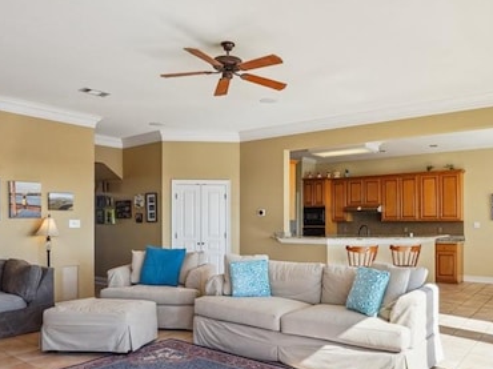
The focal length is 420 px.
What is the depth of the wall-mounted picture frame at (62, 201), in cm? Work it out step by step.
Edge pixels: (47, 201), (74, 201)
True size ≈ 38.8 cm
Apparent size = 74 - 47 = 27 px
Distance from the camera = focal length · true size / apparent size = 420 · 38.8 / 27 = 603.6 cm
